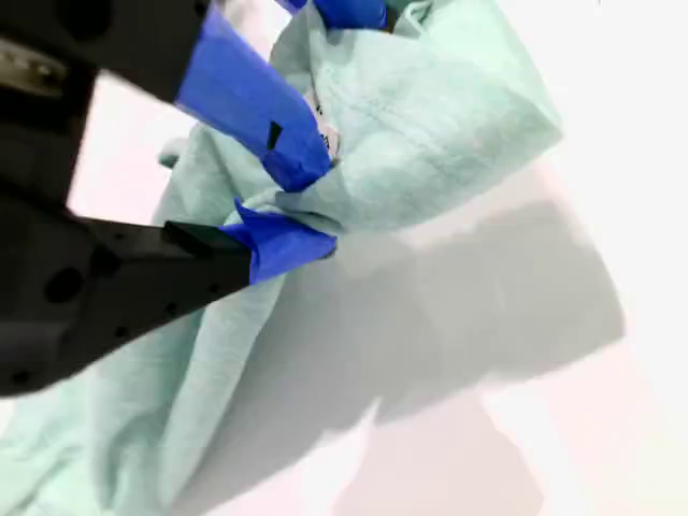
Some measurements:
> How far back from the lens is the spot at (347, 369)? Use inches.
6 in
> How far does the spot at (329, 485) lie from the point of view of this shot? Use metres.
0.13 m
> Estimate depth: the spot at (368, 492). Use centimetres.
13 cm
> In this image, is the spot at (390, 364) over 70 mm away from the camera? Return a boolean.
true
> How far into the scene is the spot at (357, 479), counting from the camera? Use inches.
5 in
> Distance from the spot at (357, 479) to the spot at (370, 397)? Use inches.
1 in
